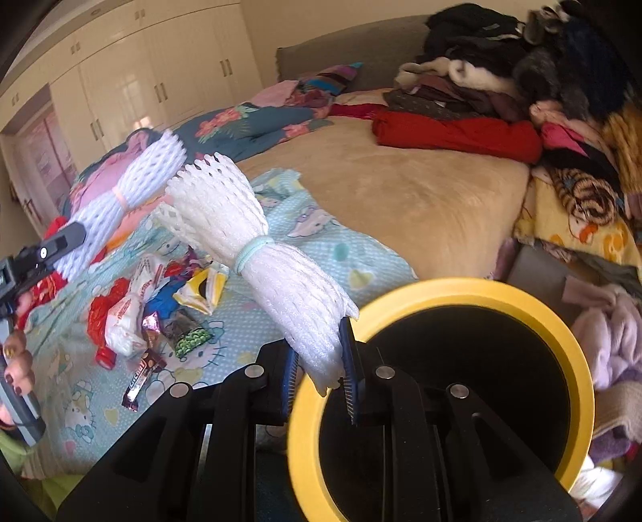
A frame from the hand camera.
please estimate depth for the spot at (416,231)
~0.340m.
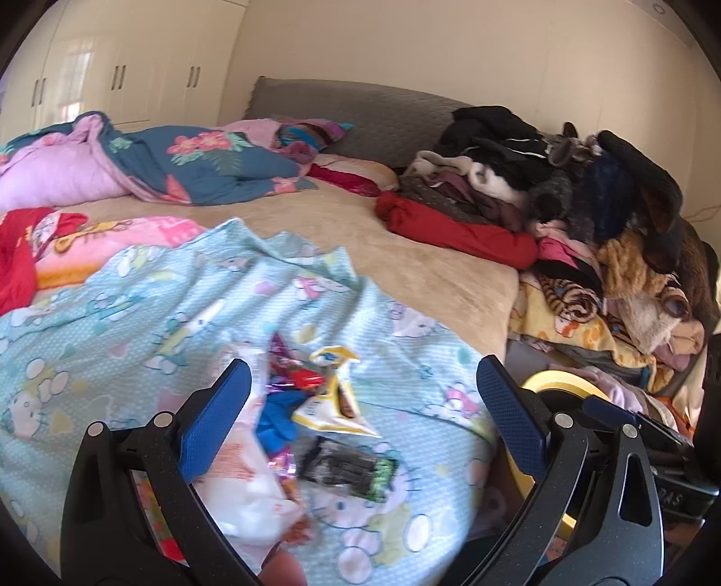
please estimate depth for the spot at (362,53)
~1.433m.
